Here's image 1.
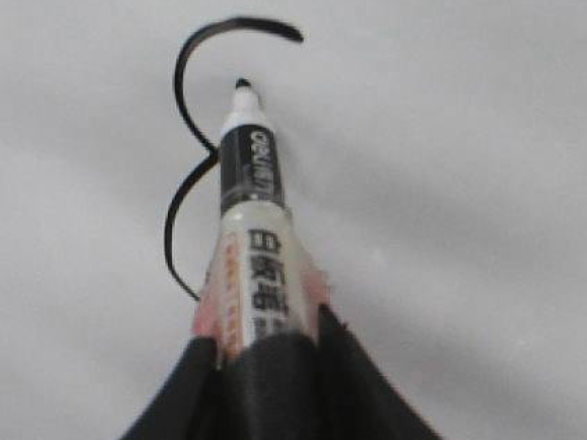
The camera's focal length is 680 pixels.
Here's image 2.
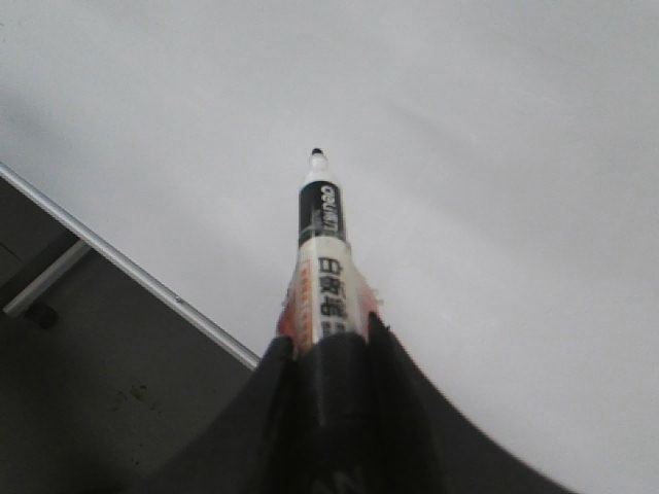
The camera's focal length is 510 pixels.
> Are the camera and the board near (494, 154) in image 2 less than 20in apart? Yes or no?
Yes.
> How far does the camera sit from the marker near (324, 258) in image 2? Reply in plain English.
Seen from the camera, the marker near (324, 258) in image 2 lies at a depth of 5.2in.
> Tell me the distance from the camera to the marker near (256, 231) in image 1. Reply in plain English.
From the lens, the marker near (256, 231) in image 1 is about 5.3in away.
